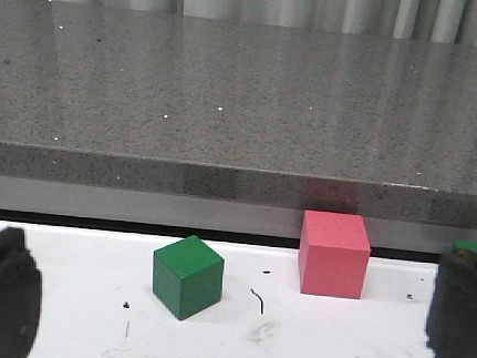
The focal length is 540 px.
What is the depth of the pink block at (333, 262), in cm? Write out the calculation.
True size: about 8.0 cm
Opposite edges: (330, 294), (338, 214)
Apparent size = sqrt((338 - 330)^2 + (294 - 214)^2) = 80 px
Distance from the camera = focal length * true size / apparent size = 540 * 8.0 / 80 = 54.0 cm
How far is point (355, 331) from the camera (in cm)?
50.1
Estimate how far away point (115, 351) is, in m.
0.46
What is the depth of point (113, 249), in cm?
57.4
